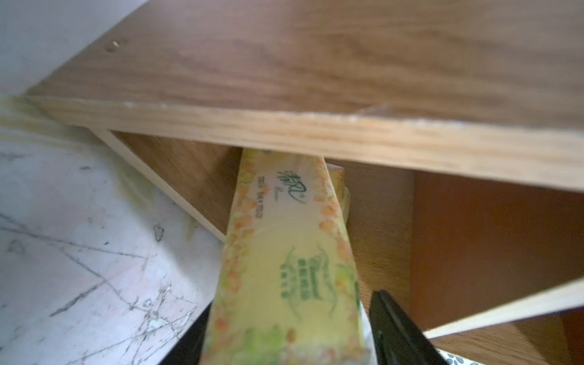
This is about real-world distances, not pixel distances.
How far is pixel (207, 209) from pixel (350, 83)? Roughly is fine. 11 cm
depth of pixel (457, 280)
Roughly is fine. 14 cm
What's the z-distance of pixel (350, 83) from the camera? Roughly is fine. 4 cm
For this image, is pixel (529, 297) less than 20 cm away from the camera? Answer yes or no. yes
What's the camera's distance to pixel (228, 44)? Roughly is fine. 6 cm
Please give distance of pixel (228, 44) from pixel (457, 280). Roughly is fine. 17 cm
For this image, is pixel (173, 293) less than 30 cm away from the camera? Answer yes or no. yes
